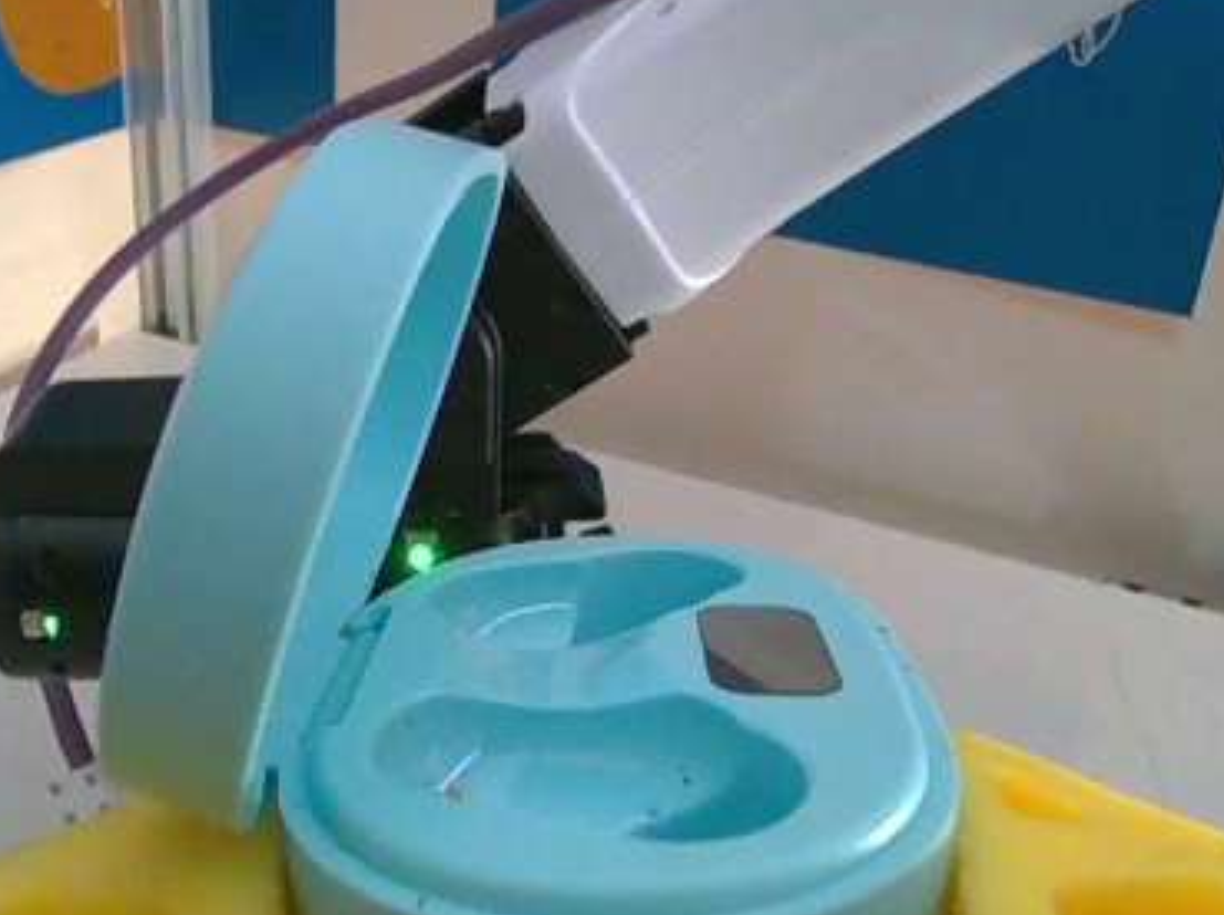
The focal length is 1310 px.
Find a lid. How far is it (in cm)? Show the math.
Position in the image: (296, 429)
Opposite edges: (160, 797), (412, 127)
Size in pixels = √((412 - 160)² + (797 - 127)²) = 716 px
Real size ≈ 4.3 cm
Depth = focal length · real size / size in pixels = 1310 · 4.3 / 716 = 7.9 cm
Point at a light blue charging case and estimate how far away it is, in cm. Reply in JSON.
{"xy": [615, 793], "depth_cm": 7.7}
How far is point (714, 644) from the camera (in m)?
0.09
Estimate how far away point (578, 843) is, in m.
0.07
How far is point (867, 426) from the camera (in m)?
0.78
